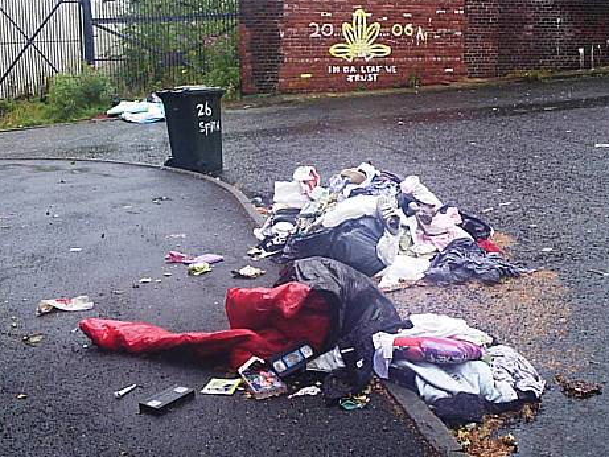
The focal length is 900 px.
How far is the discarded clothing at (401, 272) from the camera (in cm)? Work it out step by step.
Edges: (379, 273), (425, 273)
Physical span ≈ 28.9 cm
Span in pixels = 425 - 379 = 46 px
Depth = focal length * physical span / span in pixels = 900 * 28.9 / 46 = 565.4 cm
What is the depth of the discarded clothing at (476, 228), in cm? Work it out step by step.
Edges: (460, 211), (489, 239)
Physical span ≈ 27.9 cm
Span in pixels = sqrt((489 - 460)^2 + (239 - 211)^2) = 40 px
Depth = focal length * physical span / span in pixels = 900 * 27.9 / 40 = 627.8 cm
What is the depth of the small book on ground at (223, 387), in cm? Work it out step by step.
Edges: (203, 386), (240, 387)
Physical span ≈ 16.4 cm
Span in pixels = sqrt((240 - 203)^2 + (387 - 386)^2) = 37 px
Depth = focal length * physical span / span in pixels = 900 * 16.4 / 37 = 398.9 cm
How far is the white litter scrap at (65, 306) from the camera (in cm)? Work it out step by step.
Edges: (36, 308), (94, 302)
Physical span ≈ 34.1 cm
Span in pixels = sqrt((94 - 36)^2 + (308 - 302)^2) = 58 px
Depth = focal length * physical span / span in pixels = 900 * 34.1 / 58 = 529.1 cm
